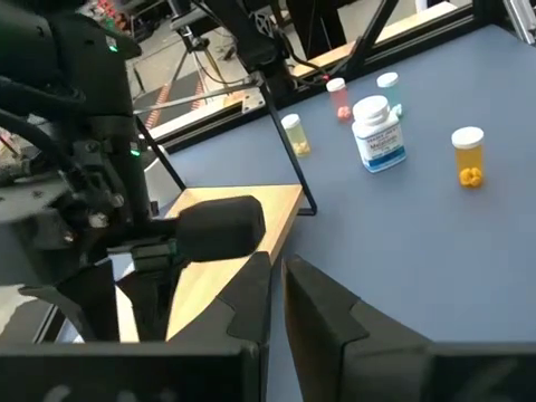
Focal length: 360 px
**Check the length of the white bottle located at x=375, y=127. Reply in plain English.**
89 mm or so.

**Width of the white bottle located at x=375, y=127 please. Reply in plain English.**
I'd estimate 52 mm.

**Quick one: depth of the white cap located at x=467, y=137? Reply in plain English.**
It's about 342 mm away.

